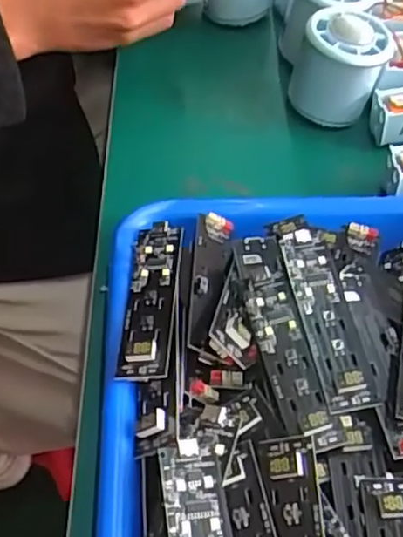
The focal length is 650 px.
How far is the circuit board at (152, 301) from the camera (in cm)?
31.5
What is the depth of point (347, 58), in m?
0.412
